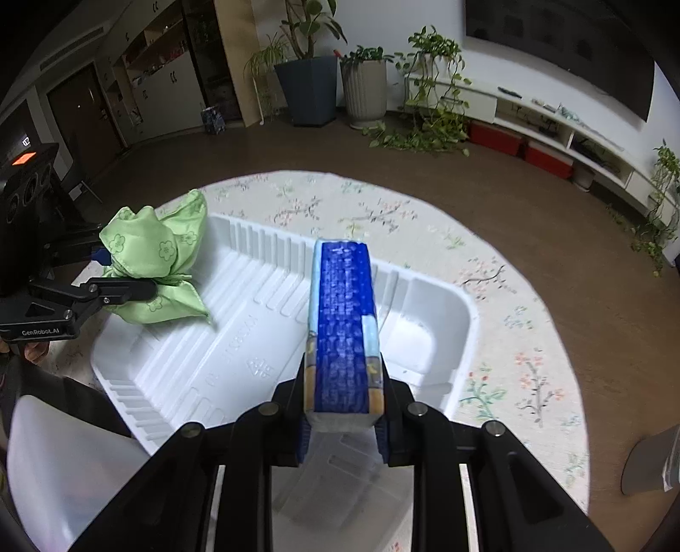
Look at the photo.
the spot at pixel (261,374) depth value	17.1cm.
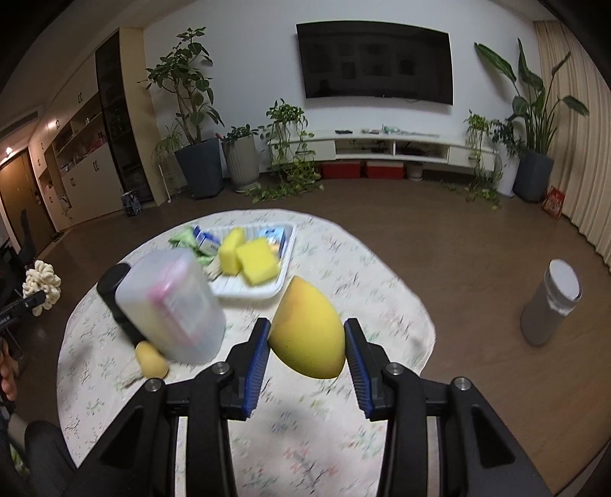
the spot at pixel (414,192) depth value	163.6cm.
